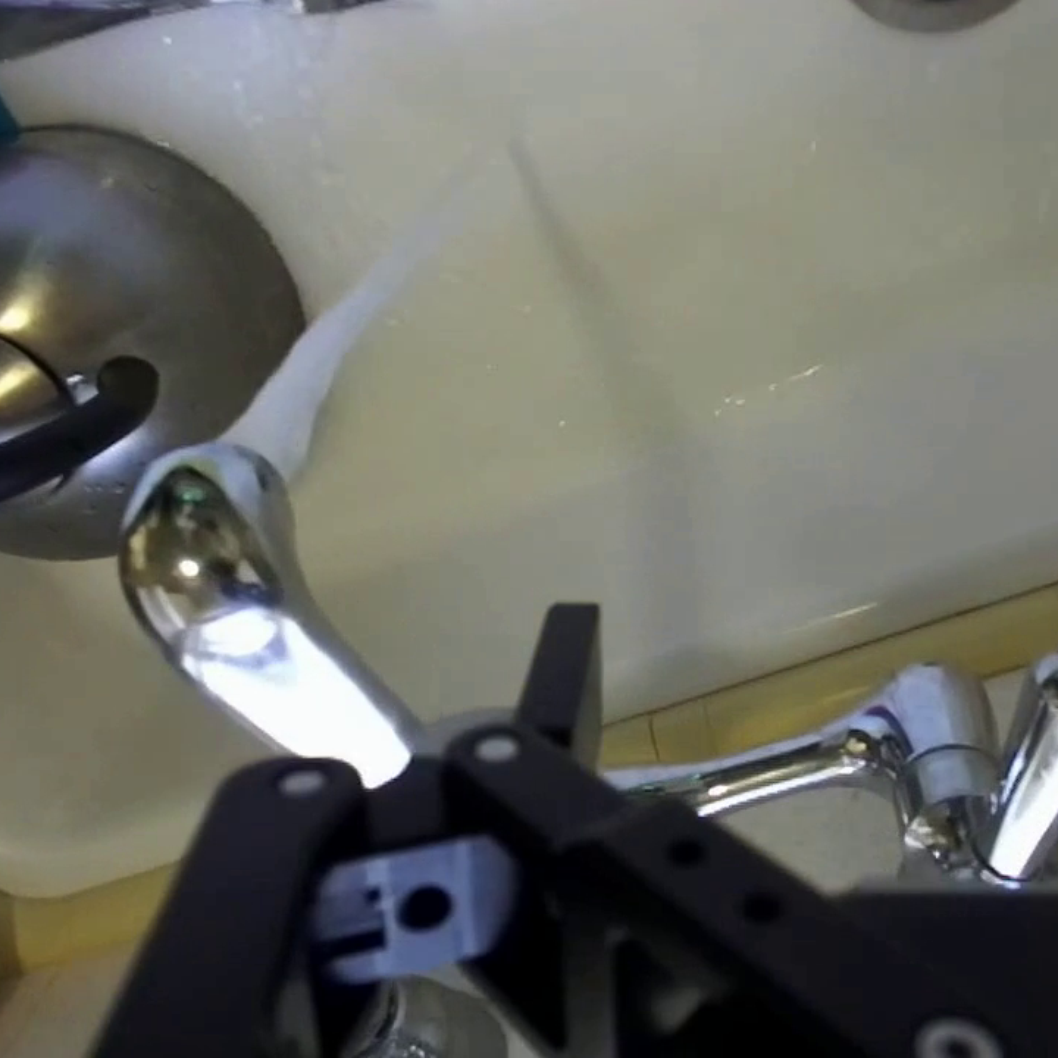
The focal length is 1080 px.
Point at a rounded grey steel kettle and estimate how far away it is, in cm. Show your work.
Location: (58, 306)
Edge pixels: (18, 554), (21, 135)
Size in pixels = sqrt((21 - 18)**2 + (554 - 135)**2) = 419 px
True size ~ 20.1 cm
Distance from the camera = focal length * true size / size in pixels = 1080 * 20.1 / 419 = 51.8 cm
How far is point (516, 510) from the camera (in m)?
0.643
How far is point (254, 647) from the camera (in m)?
0.191
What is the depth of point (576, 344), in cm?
59.5
